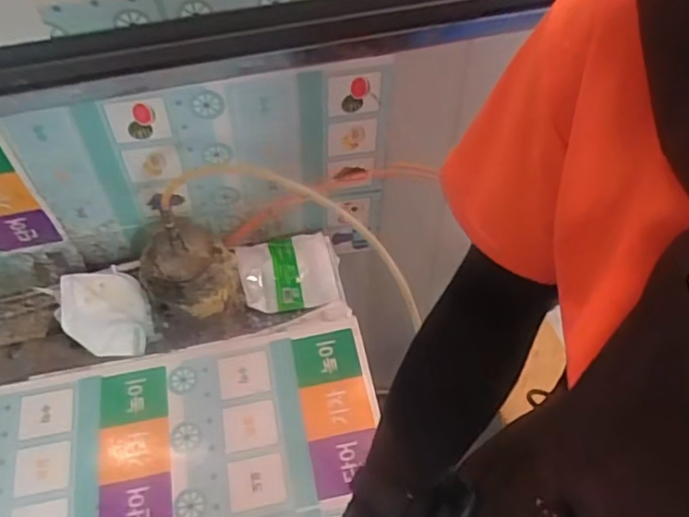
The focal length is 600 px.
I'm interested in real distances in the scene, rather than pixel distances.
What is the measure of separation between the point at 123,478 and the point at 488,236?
58.1 centimetres

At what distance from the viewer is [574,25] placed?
0.275 meters

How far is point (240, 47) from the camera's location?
26.85 inches

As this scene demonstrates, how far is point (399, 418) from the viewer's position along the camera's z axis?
1.650 ft

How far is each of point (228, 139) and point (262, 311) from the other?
9.95 inches

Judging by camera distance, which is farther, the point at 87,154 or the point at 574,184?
the point at 87,154

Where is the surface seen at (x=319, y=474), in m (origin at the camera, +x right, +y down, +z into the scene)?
(-0.031, 0.266, 0.743)

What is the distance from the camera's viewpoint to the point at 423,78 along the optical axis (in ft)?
2.566

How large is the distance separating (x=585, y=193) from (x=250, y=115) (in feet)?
1.749

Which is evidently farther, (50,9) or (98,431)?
(98,431)

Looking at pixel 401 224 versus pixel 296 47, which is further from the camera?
pixel 401 224

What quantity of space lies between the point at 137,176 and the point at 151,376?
0.883 feet

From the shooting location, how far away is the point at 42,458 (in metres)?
0.756

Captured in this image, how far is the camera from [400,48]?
737 mm

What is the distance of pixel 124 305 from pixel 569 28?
28.34 inches

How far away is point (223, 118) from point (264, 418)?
0.386 meters

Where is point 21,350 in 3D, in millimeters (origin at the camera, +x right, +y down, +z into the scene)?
(-456, 130, 851)

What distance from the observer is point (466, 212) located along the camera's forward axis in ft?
1.348

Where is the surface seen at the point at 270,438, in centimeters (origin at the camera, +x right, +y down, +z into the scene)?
(-9.4, 22.9, 76.6)

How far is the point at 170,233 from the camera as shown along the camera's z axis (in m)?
0.742

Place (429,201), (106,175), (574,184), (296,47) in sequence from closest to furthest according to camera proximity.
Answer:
(574,184)
(296,47)
(106,175)
(429,201)

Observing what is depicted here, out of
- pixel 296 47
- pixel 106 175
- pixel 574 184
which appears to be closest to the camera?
pixel 574 184

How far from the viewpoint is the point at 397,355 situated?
3.834 ft
